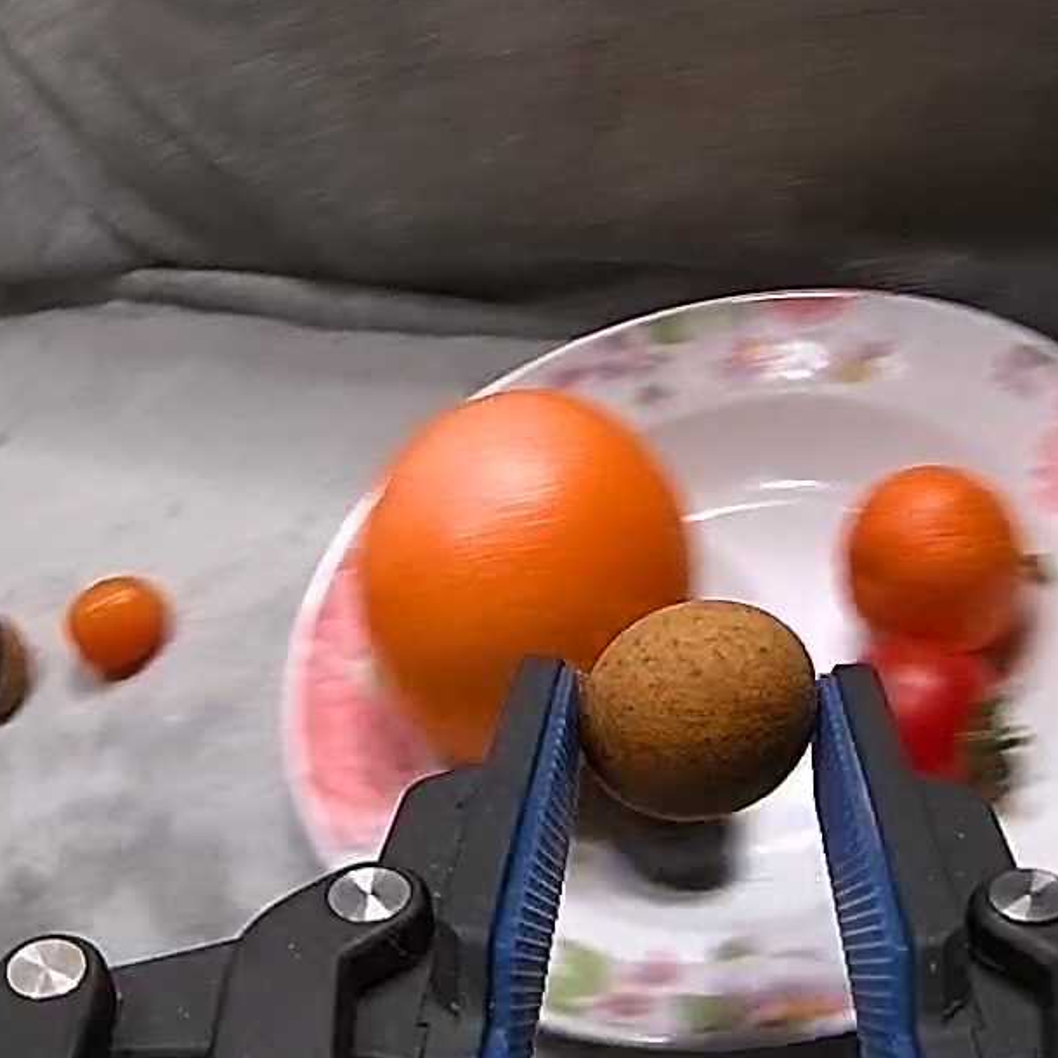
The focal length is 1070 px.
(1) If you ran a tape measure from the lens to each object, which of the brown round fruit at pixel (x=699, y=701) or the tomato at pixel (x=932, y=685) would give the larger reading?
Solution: The tomato.
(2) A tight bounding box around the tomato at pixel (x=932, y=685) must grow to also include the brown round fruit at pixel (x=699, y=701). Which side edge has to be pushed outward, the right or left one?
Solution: Left.
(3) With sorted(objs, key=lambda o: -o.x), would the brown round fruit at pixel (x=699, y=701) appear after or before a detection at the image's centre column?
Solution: Before.
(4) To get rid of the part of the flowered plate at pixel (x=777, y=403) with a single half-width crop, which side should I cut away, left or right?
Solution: Right.
